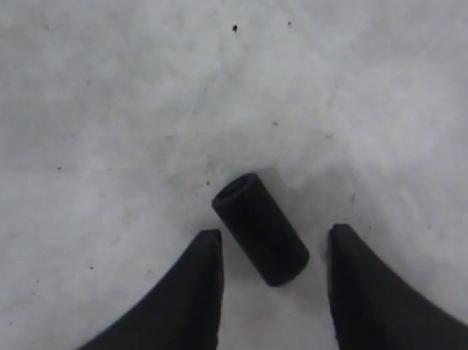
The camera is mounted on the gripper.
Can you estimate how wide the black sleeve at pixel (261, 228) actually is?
0.7 inches

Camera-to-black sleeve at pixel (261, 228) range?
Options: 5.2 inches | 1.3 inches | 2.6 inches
5.2 inches

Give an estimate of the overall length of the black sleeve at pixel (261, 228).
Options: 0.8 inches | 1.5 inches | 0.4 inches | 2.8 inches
1.5 inches

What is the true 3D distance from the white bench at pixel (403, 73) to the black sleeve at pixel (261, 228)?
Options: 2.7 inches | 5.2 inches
2.7 inches

